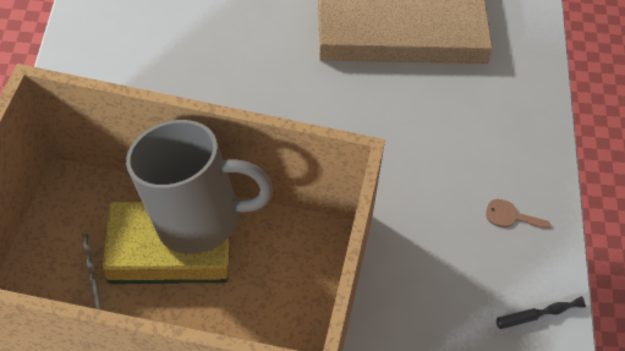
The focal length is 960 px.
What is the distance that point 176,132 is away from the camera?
2.549 feet

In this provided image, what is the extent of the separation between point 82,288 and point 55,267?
3.1cm

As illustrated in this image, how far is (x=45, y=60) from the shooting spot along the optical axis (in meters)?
0.948

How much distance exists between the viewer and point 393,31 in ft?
3.128

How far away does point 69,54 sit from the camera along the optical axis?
953 mm

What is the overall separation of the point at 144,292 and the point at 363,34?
33.3 cm

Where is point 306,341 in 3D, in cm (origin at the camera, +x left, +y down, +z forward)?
(0.5, 13.7, 79.2)

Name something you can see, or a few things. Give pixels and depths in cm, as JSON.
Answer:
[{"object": "key", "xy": [510, 215], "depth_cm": 86.4}]

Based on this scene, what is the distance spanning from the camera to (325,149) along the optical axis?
2.549ft

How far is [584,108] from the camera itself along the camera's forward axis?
6.013 ft

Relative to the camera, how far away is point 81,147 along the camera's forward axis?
0.858 meters

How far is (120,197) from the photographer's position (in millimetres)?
863

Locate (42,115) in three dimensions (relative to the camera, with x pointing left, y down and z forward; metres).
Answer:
(0.225, -0.050, 0.829)

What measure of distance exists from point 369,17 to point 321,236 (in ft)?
0.810
